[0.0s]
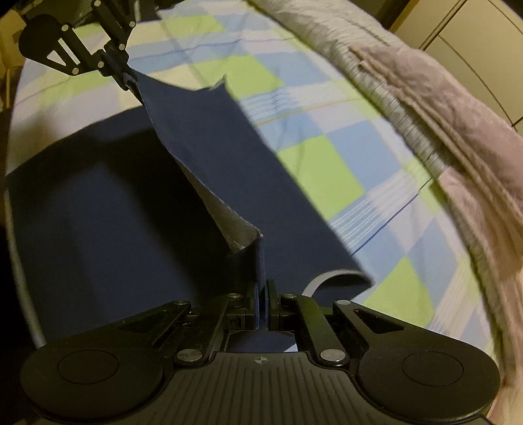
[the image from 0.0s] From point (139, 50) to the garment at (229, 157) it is 39 centimeters.
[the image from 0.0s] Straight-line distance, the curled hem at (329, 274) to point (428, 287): 25 centimeters.
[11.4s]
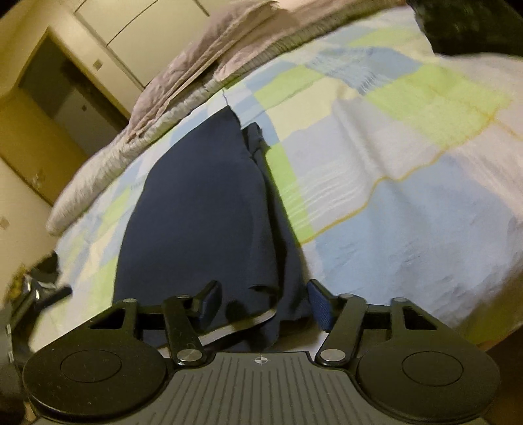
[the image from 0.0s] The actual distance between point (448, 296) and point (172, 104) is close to 69 centimeters.
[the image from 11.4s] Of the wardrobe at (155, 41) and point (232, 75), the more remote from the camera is the wardrobe at (155, 41).
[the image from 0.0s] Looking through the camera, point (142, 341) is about 6 centimeters away.
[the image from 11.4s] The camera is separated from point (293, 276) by 15 centimeters.
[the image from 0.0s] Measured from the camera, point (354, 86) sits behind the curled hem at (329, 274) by 22 centimeters.
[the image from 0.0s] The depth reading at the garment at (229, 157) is 38 centimeters.
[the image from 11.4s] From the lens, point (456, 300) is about 11 centimeters away.
